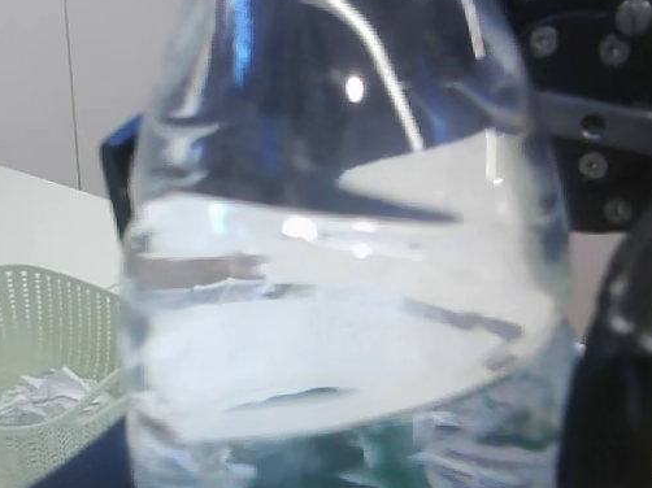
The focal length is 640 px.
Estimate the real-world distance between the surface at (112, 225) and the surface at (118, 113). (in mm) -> 631 mm.
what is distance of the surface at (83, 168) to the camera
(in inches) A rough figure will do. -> 54 in.
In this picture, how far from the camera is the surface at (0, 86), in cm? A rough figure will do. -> 116 cm.
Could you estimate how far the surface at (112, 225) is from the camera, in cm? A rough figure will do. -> 86 cm.
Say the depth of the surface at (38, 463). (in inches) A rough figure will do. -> 16 in.
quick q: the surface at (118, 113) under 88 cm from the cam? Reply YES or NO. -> NO.
